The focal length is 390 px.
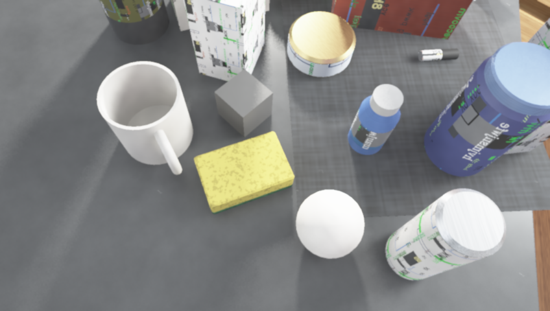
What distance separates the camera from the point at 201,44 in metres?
0.442

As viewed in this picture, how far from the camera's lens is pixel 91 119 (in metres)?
0.462

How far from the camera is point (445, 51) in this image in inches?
20.02

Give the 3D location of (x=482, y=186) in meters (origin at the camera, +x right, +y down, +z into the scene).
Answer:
(0.238, 0.036, 0.444)

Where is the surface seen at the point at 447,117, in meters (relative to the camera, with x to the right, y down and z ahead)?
(0.179, -0.039, 0.401)

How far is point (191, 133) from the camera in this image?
17.66 inches

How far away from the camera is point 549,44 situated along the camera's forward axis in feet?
1.234

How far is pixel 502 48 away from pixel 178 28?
388 mm

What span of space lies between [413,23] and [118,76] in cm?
37.8

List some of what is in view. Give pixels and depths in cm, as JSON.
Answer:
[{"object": "bottle", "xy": [375, 120], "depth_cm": 39.4}, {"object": "sponge", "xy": [244, 172], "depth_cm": 41.0}, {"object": "ball", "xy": [330, 224], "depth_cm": 35.1}, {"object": "mug", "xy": [144, 105], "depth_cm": 46.2}]

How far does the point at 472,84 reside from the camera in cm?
35.6

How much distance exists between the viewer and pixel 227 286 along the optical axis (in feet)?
1.271

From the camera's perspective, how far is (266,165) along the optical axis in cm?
41.5

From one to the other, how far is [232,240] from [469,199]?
230 mm

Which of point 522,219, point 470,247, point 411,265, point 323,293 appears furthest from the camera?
point 522,219

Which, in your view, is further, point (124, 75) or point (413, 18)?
point (413, 18)

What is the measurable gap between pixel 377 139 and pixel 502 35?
0.285 metres
